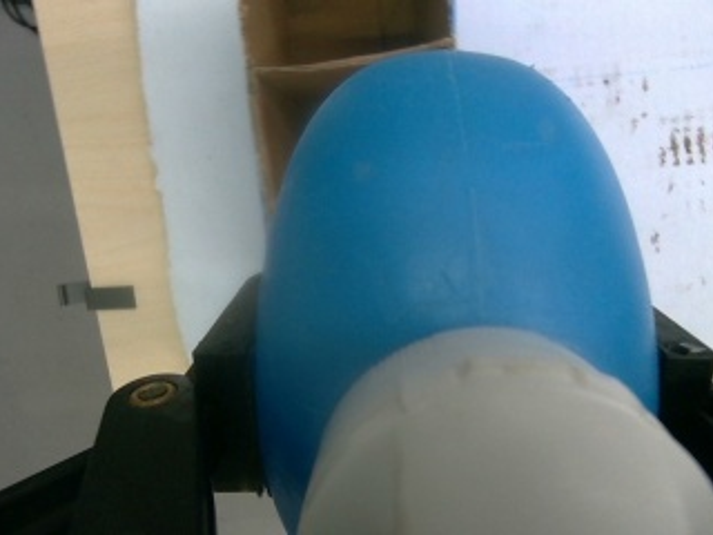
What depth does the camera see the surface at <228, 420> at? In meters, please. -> About 0.09 meters from the camera.
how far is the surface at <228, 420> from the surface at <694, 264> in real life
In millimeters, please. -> About 447 millimeters, straight-line.
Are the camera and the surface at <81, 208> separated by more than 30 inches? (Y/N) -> N
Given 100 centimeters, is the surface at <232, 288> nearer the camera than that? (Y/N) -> Y
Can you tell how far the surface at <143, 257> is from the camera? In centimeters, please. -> I'd estimate 44 centimeters.
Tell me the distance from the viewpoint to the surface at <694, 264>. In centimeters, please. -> It's 40 centimeters away.
